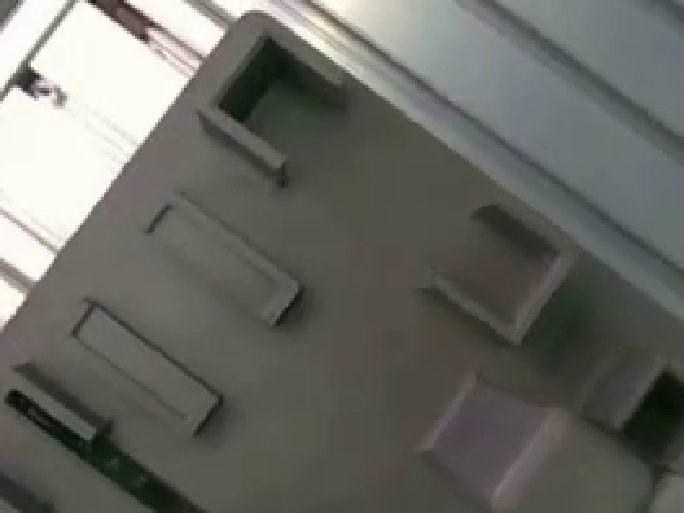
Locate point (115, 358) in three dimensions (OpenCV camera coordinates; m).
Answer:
(-0.077, 0.035, 0.346)

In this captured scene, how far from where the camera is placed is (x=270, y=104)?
362mm

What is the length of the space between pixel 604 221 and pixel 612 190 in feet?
0.038

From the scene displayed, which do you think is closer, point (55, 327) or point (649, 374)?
point (649, 374)

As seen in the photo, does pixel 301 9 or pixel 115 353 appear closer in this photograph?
pixel 115 353

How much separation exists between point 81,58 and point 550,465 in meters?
0.231

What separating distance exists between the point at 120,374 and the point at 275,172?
8.7cm

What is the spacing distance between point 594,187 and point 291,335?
12.2cm

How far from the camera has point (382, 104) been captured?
0.364 m

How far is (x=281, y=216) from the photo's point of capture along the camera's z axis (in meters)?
0.359

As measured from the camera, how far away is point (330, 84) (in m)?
0.329

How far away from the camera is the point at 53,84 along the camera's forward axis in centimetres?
36.7

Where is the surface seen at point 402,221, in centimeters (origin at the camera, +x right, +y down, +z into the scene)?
(2.1, -1.2, 36.2)

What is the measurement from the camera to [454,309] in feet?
1.184

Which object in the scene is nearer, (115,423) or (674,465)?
(674,465)

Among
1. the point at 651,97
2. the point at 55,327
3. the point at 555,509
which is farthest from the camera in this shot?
the point at 651,97

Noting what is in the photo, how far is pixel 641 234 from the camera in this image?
373 millimetres

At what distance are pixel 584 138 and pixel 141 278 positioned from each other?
0.167 meters

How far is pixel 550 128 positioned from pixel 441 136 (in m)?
0.040

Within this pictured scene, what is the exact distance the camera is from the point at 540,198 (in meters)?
0.373

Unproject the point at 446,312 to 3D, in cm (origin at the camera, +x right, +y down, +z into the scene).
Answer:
(3.7, 2.0, 36.1)

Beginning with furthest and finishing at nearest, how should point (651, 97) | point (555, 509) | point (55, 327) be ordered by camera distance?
point (651, 97)
point (55, 327)
point (555, 509)

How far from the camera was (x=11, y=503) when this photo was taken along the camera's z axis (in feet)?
1.083
